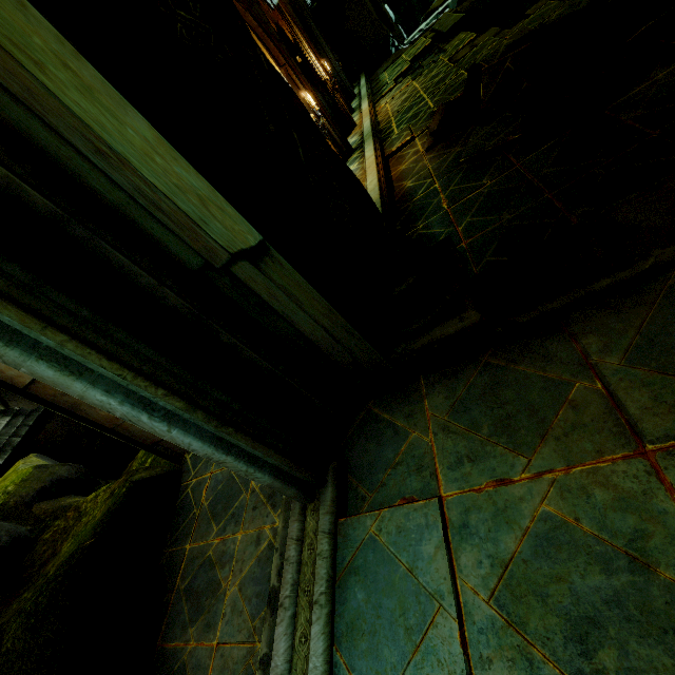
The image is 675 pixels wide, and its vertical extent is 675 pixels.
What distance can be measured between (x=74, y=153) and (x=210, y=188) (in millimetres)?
682

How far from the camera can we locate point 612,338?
2.08 metres

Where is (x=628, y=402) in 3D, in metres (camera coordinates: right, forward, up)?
(1.58, 1.83, -0.35)

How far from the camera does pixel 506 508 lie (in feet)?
6.32

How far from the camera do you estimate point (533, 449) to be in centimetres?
202

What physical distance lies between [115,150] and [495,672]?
313 centimetres

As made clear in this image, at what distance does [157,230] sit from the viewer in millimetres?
2016

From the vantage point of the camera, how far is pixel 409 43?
1903 centimetres

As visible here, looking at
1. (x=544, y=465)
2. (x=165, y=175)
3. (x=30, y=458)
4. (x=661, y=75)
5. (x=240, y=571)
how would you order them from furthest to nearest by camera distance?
1. (x=30, y=458)
2. (x=661, y=75)
3. (x=240, y=571)
4. (x=544, y=465)
5. (x=165, y=175)

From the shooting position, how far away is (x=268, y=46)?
8914 millimetres

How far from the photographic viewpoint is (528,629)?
5.20 feet

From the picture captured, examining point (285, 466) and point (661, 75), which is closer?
point (285, 466)

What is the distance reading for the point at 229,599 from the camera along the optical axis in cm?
343

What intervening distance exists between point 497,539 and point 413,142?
31.0 ft

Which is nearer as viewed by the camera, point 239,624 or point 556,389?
point 556,389

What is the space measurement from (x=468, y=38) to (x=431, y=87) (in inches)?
112

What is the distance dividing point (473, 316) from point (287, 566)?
2304 millimetres

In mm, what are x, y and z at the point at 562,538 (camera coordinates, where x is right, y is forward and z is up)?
(1134, 1700, -1012)

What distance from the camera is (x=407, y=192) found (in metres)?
7.22

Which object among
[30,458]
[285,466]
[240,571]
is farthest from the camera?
[30,458]

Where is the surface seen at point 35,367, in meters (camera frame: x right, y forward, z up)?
(-1.48, 1.65, -0.15)

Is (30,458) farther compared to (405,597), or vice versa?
(30,458)

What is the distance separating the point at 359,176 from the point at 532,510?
29.3 ft
